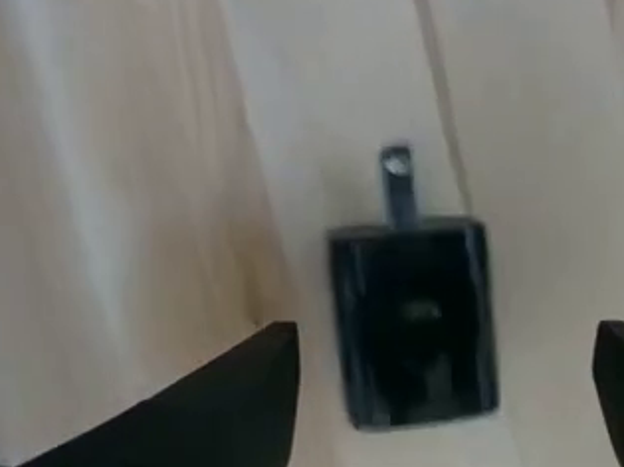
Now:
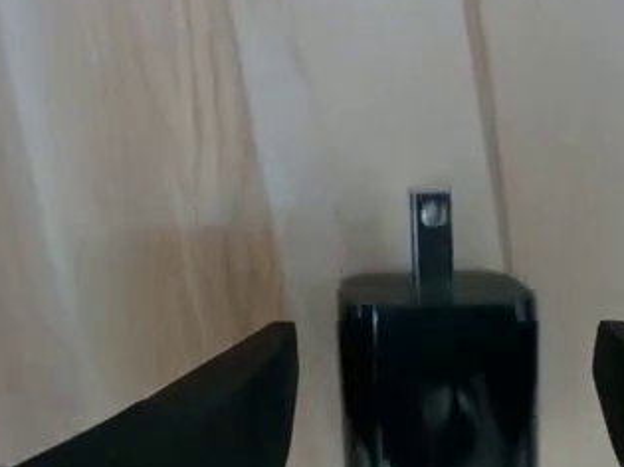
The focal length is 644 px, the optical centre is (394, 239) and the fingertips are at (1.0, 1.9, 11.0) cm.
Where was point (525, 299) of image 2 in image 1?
[477, 227]
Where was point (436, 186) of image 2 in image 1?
[397, 141]
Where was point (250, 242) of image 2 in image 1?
[250, 207]
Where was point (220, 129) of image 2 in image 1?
[217, 113]
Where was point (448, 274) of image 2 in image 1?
[413, 210]
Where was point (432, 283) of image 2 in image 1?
[401, 219]
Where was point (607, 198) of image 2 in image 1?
[543, 146]
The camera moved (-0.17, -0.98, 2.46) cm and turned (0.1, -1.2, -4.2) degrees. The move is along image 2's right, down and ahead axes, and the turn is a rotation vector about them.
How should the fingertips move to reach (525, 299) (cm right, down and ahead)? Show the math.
Same point in image 1: (477, 227)
Lens distortion: small
Without the rotation = (477, 227) rotated by (-0.1, 1.2, 4.2) degrees = (491, 235)
Disparity in y = 235 - 299 = -64 px
Pixels from centre = 235 - 239 = -4 px
Depth = (focal length * move down - pixels from centre * move ahead) / disparity = (644 * (-0.98) - (-4) * 2.46) / (-64) = (-631.12 - (-9.84)) / (-64) = -621.28 / (-64) = 9.7 cm
Right of the camera = (x - centre x) * depth / focal length = (525 - 394) * 9.7 / 644 = 2.0 cm
Down from the camera = (y - centre y) * depth / focal length = (299 - 239) * 9.7 / 644 = 0.9 cm
Offset = (right, down, depth) - fingertips = (2.0, 0.9, 9.7) - (1.0, 1.9, 11.0) = (1.0, -1.0, -1.3) cm
Between the fingers? maybe
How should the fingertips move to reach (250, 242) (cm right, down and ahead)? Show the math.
Same point in image 1: (250, 207)
Lens distortion: small
Without the rotation = (250, 207) rotated by (-0.1, 1.2, 4.2) degrees = (267, 198)
Disparity in y = 198 - 242 = -44 px
Pixels from centre = 198 - 239 = -41 px
Depth = (focal length * move down - pixels from centre * move ahead) / disparity = (644 * (-0.98) - (-41) * 2.46) / (-44) = (-631.12 - (-100.86)) / (-44) = -530.26 / (-44) = 12.1 cm
Right of the camera = (x - centre x) * depth / focal length = (250 - 394) * 12.1 / 644 = -2.7 cm
Down from the camera = (y - centre y) * depth / focal length = (242 - 239) * 12.1 / 644 = 0.1 cm
Offset = (right, down, depth) - fingertips = (-2.7, 0.1, 12.1) - (1.0, 1.9, 11.0) = (-3.7, -1.8, 1.1) cm
Between the fingers? no
